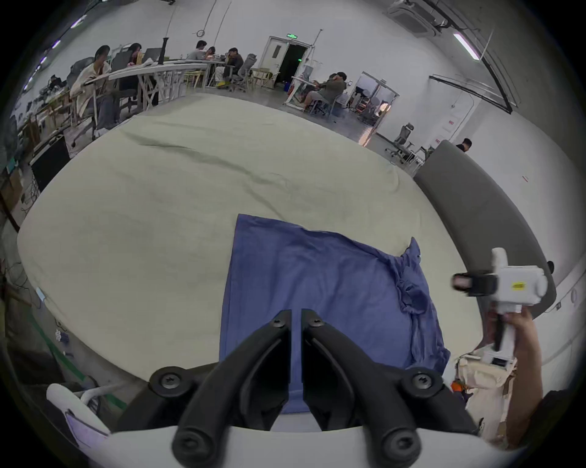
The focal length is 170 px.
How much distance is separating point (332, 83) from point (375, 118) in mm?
4204

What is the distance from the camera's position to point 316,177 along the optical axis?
1.884 feet

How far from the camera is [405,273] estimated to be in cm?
42.6

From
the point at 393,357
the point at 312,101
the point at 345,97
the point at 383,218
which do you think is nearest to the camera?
the point at 393,357

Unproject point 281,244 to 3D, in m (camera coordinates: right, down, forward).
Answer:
(-0.025, 0.020, 0.353)

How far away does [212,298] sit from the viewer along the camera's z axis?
24.5cm

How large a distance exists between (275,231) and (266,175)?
0.666 feet

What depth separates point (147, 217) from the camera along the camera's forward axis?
271 millimetres

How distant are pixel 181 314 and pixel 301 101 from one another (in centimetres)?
459.3

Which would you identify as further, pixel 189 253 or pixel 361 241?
pixel 361 241

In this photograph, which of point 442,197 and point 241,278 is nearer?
point 241,278

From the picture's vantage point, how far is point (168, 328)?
0.189m

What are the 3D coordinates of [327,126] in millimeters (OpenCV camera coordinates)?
(745, -2390, 3327)

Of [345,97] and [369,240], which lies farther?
[345,97]

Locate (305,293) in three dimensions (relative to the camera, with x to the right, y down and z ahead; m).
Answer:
(0.022, 0.107, 0.304)

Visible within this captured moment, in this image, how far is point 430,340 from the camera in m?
0.305

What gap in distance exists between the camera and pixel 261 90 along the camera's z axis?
396.2cm

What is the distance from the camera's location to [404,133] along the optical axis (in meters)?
3.670

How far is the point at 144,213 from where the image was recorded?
272 mm

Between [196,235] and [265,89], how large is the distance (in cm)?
617.9

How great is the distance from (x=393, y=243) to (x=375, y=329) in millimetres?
304

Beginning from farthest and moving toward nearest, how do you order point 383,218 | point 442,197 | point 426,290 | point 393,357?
point 442,197 → point 383,218 → point 426,290 → point 393,357
